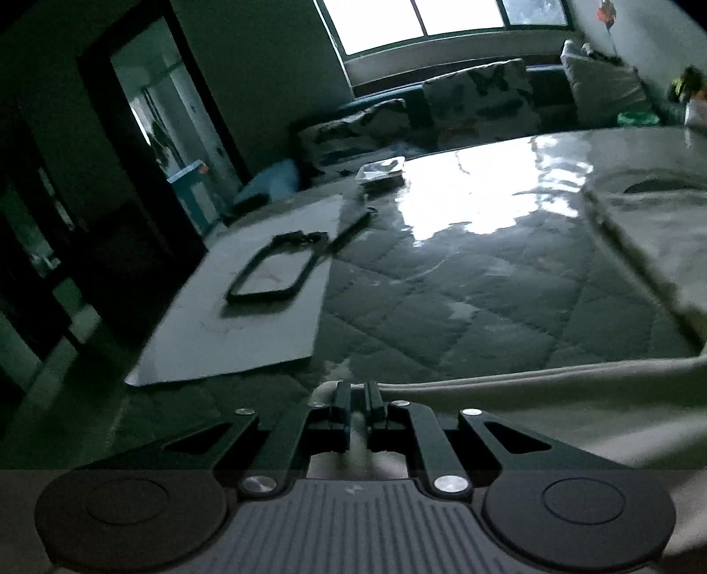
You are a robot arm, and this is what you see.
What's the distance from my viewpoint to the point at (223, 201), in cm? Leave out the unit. 327.4
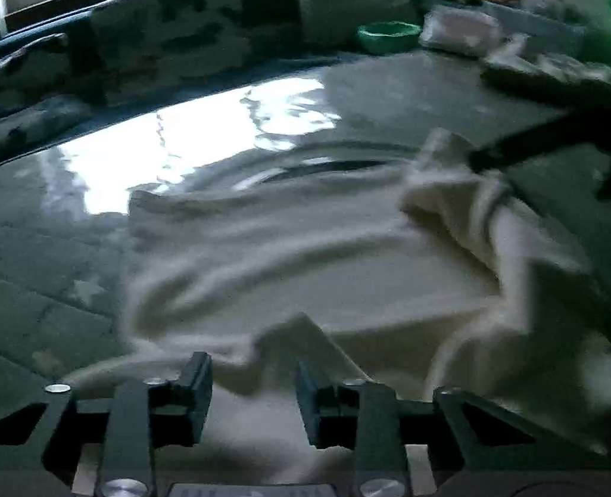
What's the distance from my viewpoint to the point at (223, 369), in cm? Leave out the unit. 17.7
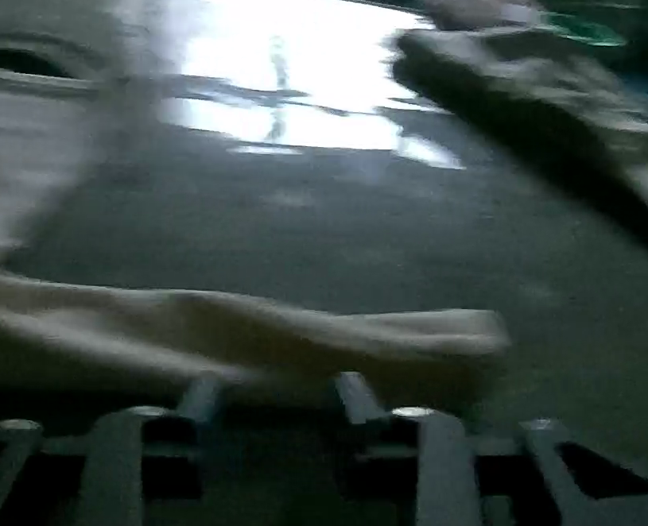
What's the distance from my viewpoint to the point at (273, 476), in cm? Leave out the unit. 19.2
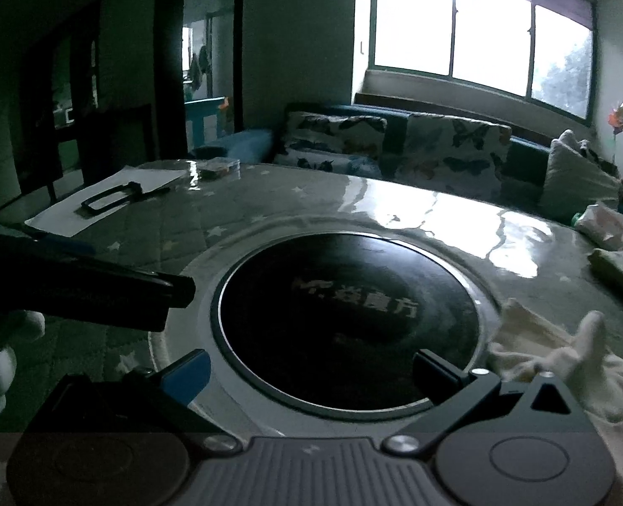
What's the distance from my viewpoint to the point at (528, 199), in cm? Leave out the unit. 144.1
